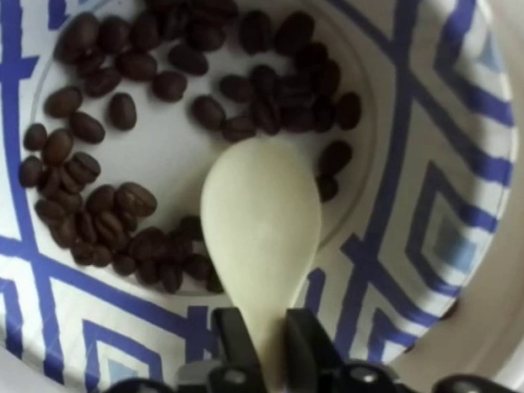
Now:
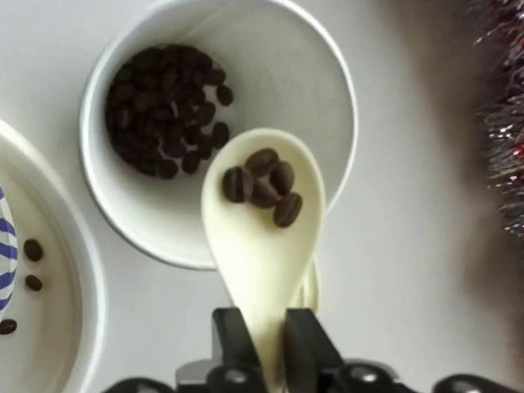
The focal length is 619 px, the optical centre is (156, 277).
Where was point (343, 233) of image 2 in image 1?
out of view
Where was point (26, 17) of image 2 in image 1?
out of view
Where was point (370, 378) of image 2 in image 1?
on the gripper
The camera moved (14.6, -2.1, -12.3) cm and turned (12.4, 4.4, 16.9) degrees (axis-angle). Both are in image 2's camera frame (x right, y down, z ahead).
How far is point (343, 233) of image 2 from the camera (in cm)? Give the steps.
In image 1: out of view, so can't triangulate
Depth ~ 34.3 cm
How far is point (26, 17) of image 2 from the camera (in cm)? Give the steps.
In image 1: out of view, so can't triangulate
Depth ~ 28.4 cm
